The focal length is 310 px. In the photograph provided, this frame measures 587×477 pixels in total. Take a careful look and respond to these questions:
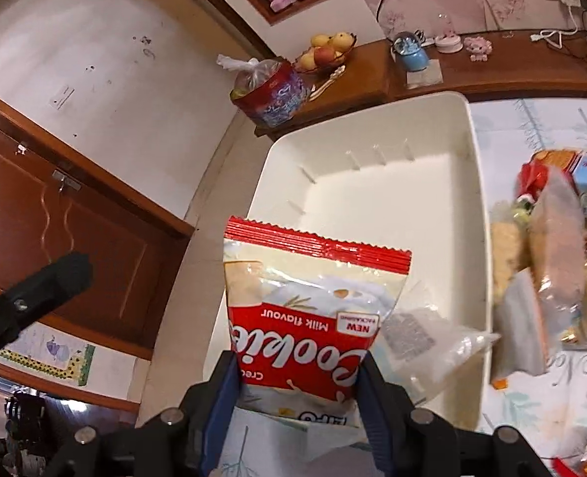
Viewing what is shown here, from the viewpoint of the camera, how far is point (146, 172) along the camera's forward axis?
5.726 ft

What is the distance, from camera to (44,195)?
4.310ft

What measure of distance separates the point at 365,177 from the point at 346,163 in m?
0.032

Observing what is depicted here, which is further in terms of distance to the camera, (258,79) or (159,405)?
(159,405)

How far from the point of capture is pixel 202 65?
2104mm

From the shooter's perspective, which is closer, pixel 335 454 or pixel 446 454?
pixel 446 454

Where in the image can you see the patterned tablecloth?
(542, 136)

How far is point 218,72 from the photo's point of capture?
2.237 m

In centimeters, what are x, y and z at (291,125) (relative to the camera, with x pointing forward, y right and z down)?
(97.0, -0.6, -38.2)

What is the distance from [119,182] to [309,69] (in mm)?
1260

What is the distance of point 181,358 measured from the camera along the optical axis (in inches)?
55.84

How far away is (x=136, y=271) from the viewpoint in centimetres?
178.2

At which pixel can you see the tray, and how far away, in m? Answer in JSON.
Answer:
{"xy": [402, 210], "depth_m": 0.325}

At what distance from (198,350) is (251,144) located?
1404 mm

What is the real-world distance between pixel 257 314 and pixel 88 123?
6.287 feet

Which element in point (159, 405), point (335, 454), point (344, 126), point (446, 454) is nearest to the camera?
point (446, 454)

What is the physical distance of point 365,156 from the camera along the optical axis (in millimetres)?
369

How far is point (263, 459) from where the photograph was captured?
0.267 m

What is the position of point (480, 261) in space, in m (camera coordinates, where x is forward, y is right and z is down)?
(0.241, 0.172, 0.016)
